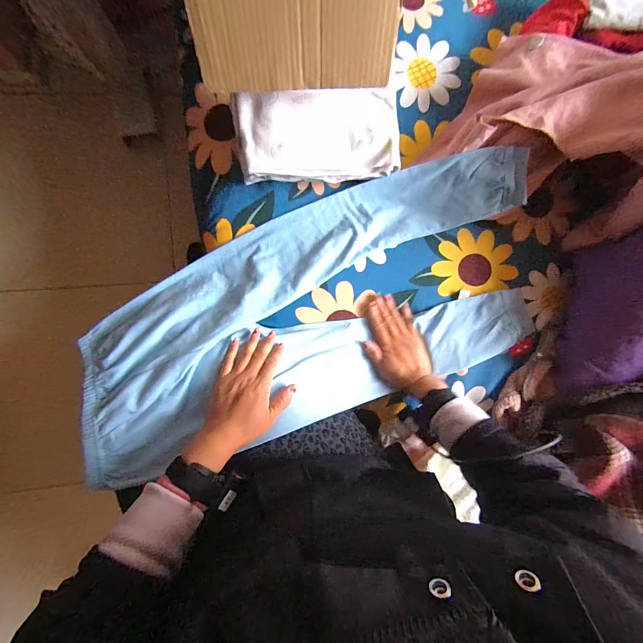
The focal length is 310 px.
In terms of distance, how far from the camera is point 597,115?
1.373 feet

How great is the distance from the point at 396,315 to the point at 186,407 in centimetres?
36.7

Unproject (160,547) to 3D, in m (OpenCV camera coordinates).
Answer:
(-0.165, 0.232, 0.314)

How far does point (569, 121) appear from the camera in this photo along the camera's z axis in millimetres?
432

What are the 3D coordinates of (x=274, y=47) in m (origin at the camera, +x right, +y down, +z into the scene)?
(-0.081, -0.473, 0.530)

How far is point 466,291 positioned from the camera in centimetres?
54.9

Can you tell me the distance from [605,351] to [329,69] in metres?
0.658

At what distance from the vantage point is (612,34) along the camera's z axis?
47.5cm

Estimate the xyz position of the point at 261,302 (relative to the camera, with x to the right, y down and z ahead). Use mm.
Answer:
(-97, -31, 494)

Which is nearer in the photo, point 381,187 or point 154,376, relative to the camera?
point 154,376

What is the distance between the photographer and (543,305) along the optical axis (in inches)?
21.55

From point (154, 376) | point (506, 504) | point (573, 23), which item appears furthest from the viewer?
point (573, 23)

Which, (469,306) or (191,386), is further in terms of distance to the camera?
(469,306)

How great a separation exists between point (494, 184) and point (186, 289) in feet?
1.745

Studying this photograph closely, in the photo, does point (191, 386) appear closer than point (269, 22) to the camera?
Yes

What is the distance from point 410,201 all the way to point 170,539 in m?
0.576

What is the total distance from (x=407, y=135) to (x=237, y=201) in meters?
0.320

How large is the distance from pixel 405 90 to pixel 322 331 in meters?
0.444

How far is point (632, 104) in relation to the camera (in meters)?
0.400

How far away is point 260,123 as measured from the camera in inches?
18.46

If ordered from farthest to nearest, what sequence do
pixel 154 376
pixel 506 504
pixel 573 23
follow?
1. pixel 573 23
2. pixel 154 376
3. pixel 506 504

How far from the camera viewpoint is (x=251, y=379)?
0.429 meters

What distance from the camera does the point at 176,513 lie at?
33.2 centimetres
